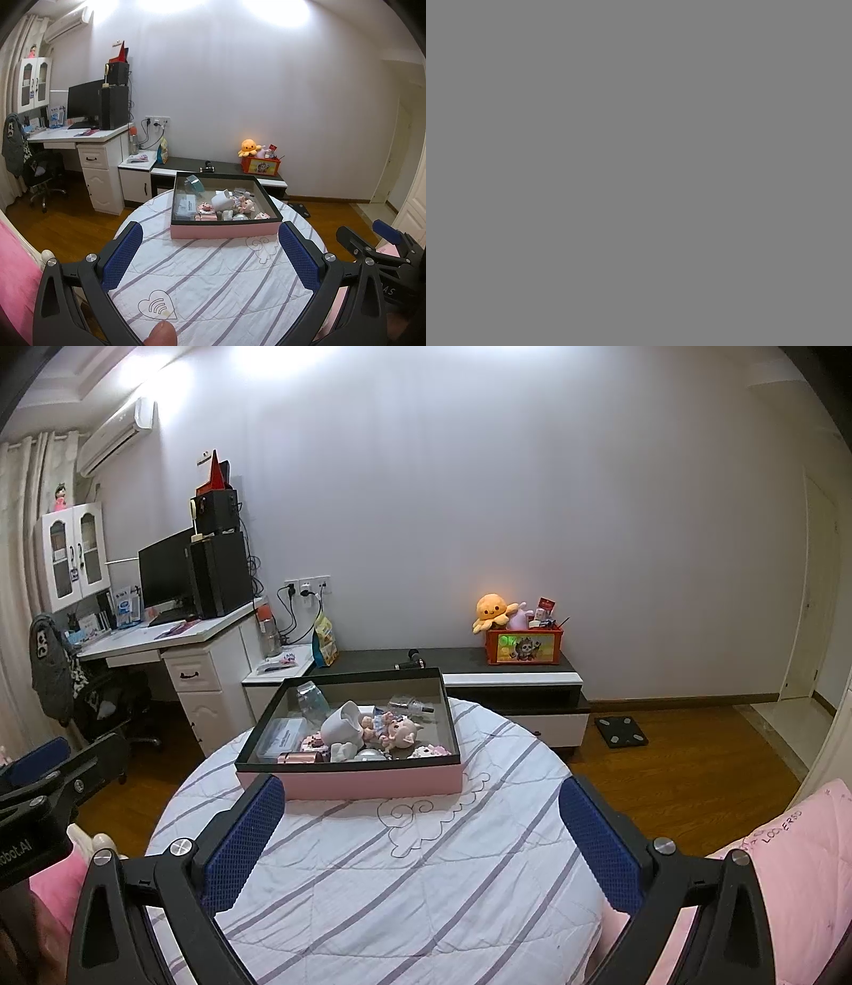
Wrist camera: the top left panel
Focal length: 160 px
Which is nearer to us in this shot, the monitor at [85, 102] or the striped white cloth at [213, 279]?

The striped white cloth

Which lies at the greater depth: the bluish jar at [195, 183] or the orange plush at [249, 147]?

The orange plush

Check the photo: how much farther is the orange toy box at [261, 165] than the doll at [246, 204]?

Roughly 96.2 cm

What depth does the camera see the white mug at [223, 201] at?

Roughly 41.2 cm

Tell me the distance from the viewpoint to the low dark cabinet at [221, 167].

Roughly 149.5 cm

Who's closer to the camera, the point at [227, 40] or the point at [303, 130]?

The point at [227, 40]

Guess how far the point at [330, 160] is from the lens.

Roughly 162.1 cm

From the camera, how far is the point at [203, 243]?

Roughly 35.9 cm

